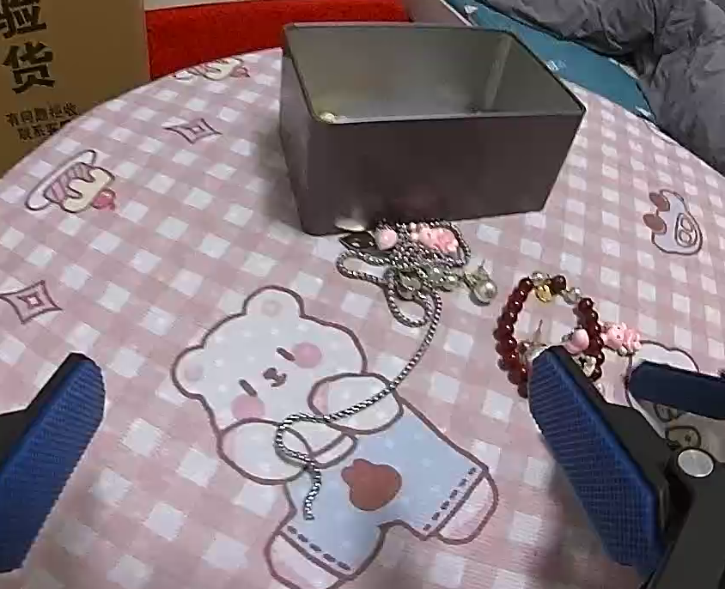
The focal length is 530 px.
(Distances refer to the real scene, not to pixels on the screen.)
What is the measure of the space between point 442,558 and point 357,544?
0.031 m

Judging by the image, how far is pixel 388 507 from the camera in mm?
184

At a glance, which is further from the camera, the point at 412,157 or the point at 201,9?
the point at 201,9

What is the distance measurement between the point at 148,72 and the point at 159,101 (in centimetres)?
74.0

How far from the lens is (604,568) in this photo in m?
0.174

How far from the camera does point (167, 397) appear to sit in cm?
19.6

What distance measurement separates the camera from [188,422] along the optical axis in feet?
0.626

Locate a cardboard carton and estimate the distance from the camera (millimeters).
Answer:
(21,3), 672 millimeters

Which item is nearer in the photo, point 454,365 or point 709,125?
point 454,365

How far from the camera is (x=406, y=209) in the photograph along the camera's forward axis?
25.9 cm

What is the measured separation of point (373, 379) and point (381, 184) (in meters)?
0.089

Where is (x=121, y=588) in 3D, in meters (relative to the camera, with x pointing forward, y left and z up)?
(0.148, 0.078, -0.105)

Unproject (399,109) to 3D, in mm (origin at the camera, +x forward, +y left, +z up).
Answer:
(321, -25, 116)

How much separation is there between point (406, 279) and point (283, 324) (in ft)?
0.196

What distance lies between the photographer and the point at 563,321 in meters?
0.246

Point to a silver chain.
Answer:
(338, 415)

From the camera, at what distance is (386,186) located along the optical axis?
24.3 centimetres

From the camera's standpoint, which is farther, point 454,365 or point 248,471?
point 454,365

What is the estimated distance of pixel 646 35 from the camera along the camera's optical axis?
3.301ft
